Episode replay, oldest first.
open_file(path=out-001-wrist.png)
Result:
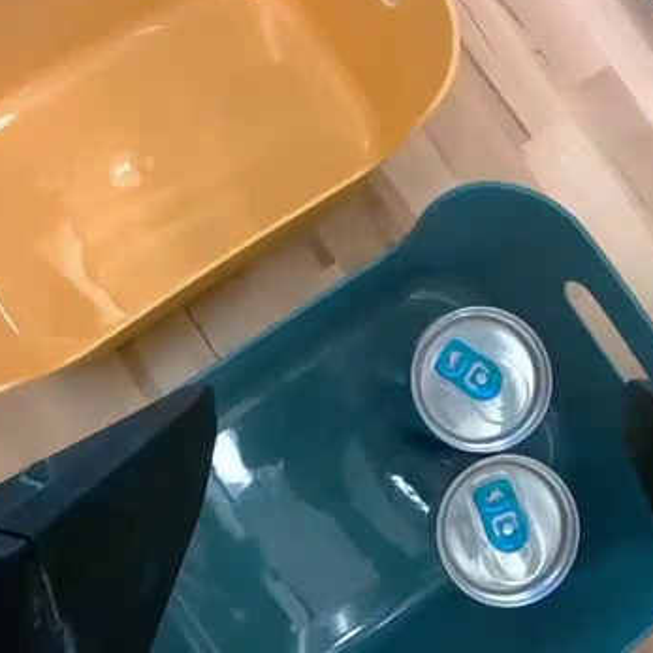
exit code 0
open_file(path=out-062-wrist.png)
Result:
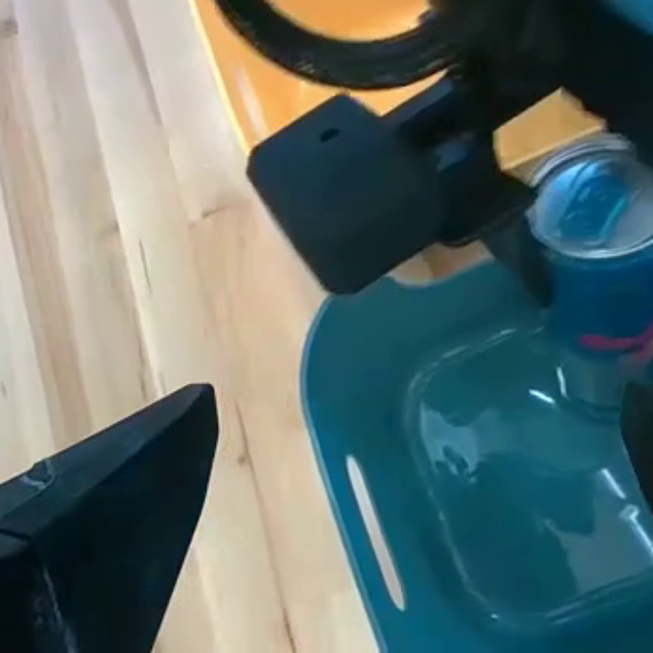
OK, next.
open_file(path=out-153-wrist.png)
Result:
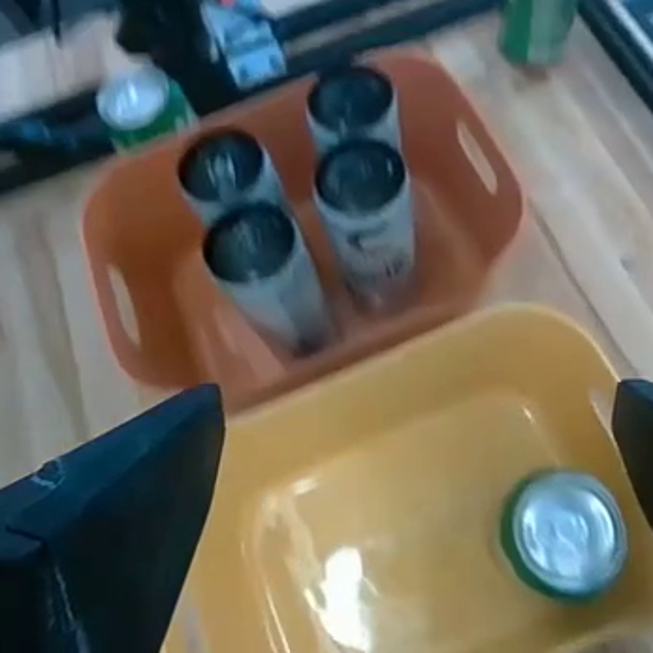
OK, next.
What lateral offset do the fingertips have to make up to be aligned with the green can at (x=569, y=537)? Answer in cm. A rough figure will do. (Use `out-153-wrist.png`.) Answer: 8 right
